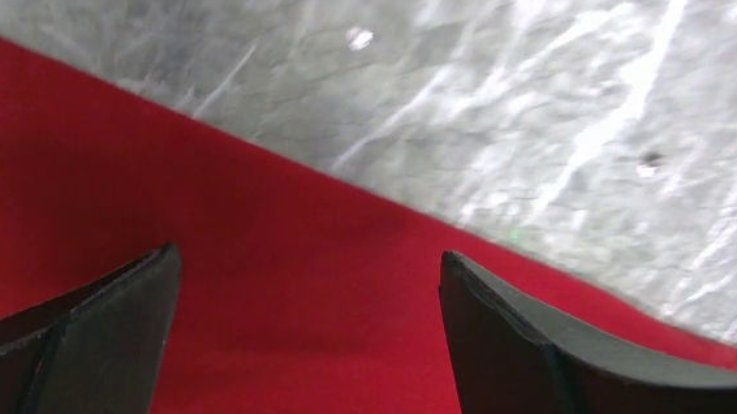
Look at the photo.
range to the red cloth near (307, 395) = 19.9 cm
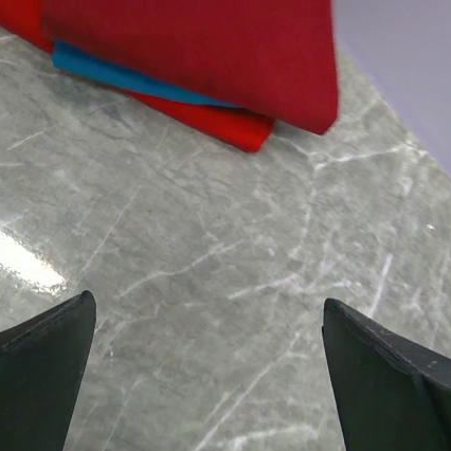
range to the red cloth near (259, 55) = 33.1 cm
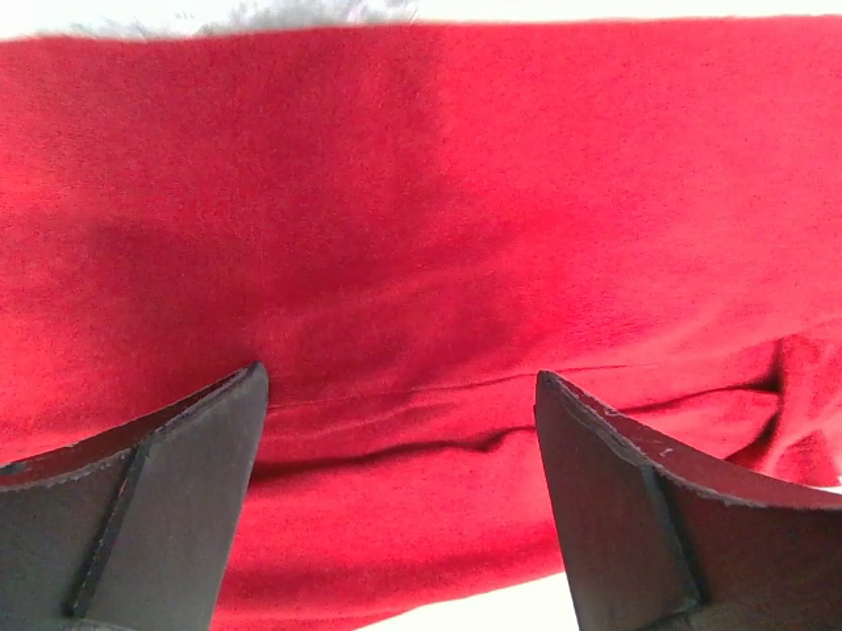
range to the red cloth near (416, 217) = 14.3 cm
